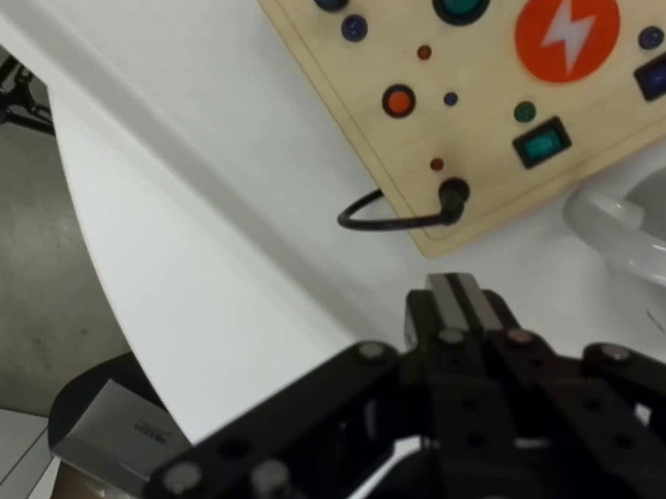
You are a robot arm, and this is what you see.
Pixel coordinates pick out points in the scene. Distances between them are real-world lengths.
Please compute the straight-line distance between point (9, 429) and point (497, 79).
57.5 in
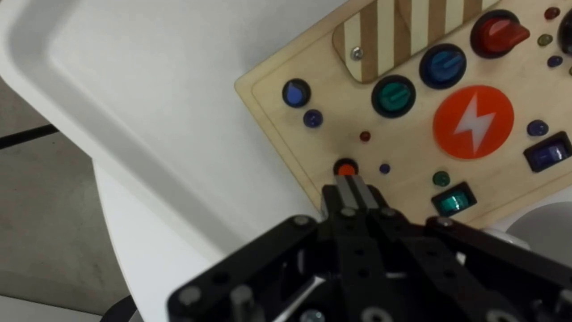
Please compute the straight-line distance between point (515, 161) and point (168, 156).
8.4 in
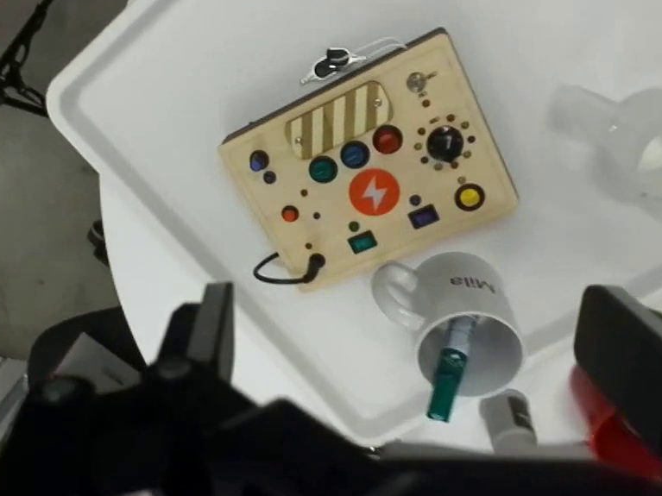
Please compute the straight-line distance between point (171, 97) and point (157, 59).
1.3 in
